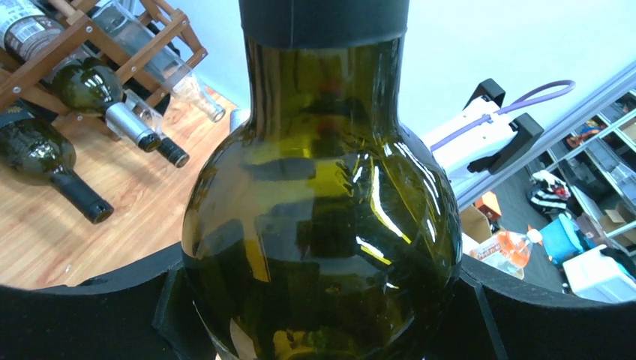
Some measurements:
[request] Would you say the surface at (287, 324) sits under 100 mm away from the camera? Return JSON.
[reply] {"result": true}
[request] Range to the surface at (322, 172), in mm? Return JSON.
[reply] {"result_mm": 71}
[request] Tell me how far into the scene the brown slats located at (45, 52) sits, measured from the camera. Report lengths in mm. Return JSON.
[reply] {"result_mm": 358}
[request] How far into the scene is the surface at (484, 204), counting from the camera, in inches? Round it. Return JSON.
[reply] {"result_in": 84}
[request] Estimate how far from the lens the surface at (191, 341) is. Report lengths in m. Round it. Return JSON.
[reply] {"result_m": 0.09}
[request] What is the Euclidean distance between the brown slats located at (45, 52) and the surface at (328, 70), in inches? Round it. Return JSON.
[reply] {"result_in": 18}
